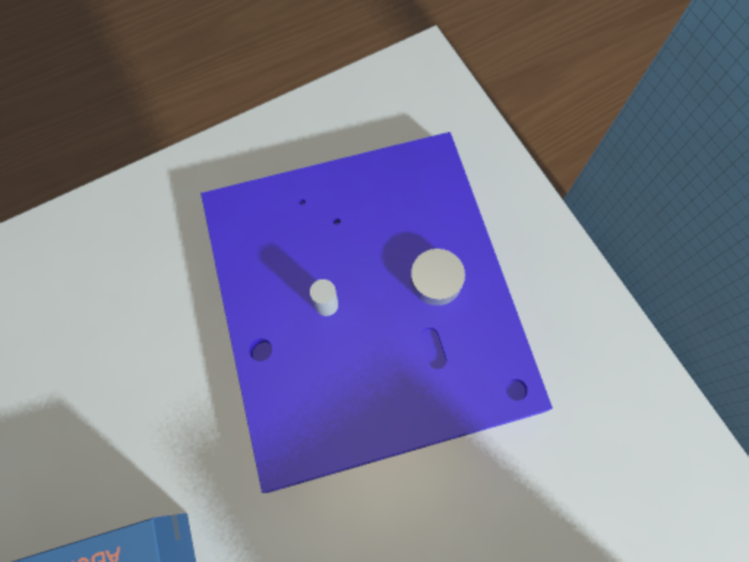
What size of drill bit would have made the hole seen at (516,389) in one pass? 0.013 m
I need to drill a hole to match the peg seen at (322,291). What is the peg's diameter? 0.014 m
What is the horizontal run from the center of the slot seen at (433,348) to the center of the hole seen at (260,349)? 0.102 m
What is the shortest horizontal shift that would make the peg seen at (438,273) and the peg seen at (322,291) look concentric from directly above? 0.068 m
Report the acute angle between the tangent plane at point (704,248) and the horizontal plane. 90 deg
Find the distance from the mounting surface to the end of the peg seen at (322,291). 0.025 m
